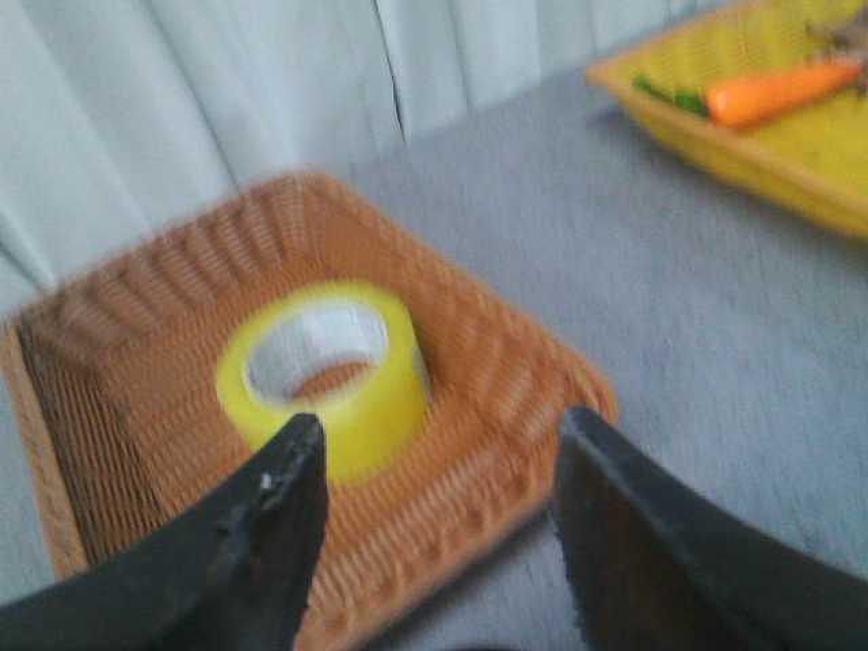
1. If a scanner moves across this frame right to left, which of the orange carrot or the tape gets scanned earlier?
The orange carrot
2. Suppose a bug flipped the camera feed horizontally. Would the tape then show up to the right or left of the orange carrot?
Right
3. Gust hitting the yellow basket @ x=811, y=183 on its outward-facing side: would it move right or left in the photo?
Left
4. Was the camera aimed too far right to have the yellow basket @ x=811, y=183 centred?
No
